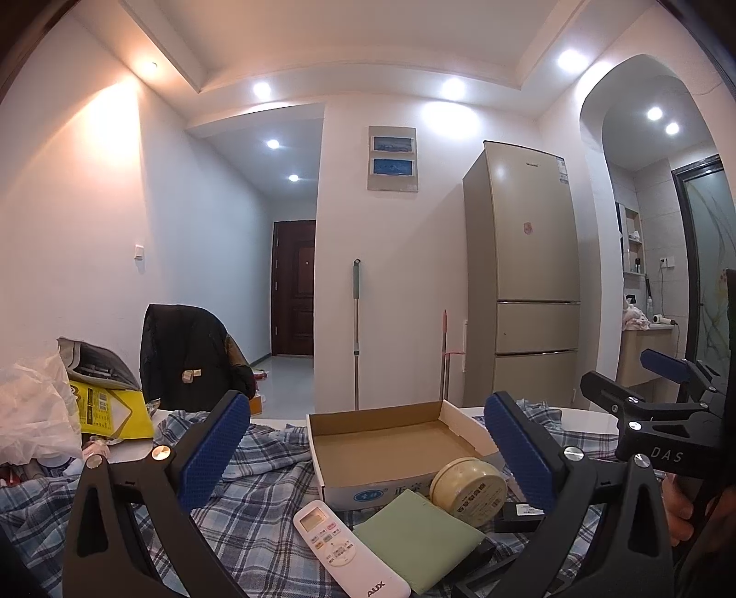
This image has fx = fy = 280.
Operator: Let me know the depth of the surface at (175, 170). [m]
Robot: 1.72 m
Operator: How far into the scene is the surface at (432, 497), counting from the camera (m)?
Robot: 0.23 m
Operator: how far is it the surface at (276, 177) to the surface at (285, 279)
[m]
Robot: 1.67 m
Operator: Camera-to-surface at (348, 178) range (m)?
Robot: 1.69 m
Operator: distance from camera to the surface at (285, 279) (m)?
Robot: 4.34 m
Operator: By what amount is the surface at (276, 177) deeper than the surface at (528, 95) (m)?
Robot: 1.83 m
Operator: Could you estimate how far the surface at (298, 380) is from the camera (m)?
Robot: 3.19 m
